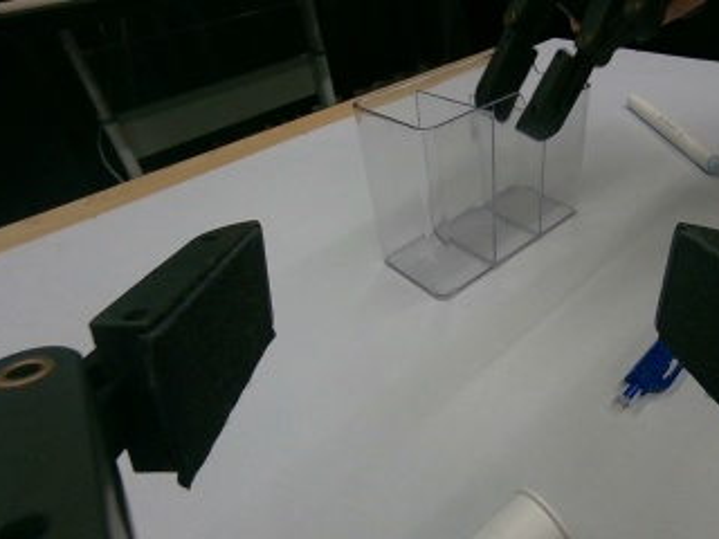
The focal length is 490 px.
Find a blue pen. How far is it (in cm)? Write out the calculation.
Pixel: (652, 371)
Opposite edges: (635, 367), (661, 391)
Apparent size = √((661 - 635)² + (391 - 367)²) = 35 px
Physical size ≈ 1.4 cm
Depth = focal length × physical size / apparent size = 490 × 1.4 / 35 = 19.6 cm
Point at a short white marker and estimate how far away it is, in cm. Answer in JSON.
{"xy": [520, 517], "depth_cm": 15.5}
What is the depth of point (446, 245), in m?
0.257
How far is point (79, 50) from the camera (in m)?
1.338
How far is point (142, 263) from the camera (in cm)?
33.9
